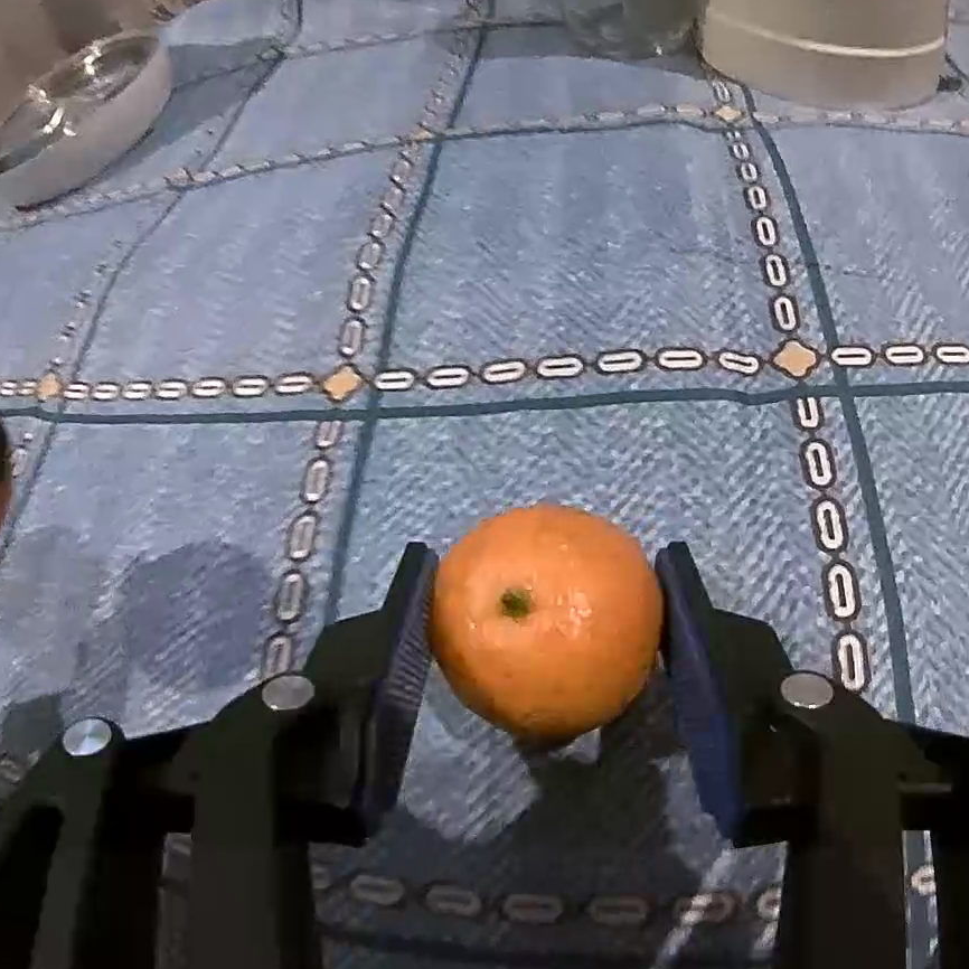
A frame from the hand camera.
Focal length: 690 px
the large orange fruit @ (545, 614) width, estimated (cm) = 3.6
